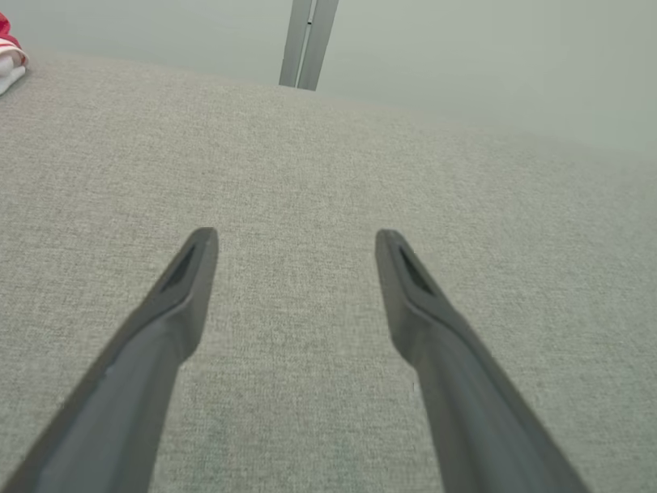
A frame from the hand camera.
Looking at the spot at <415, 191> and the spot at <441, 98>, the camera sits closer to the spot at <415, 191>.
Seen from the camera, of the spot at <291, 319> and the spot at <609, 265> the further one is the spot at <609, 265>.
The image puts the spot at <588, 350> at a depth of 0.23 metres.
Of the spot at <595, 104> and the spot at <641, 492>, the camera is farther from the spot at <595, 104>.
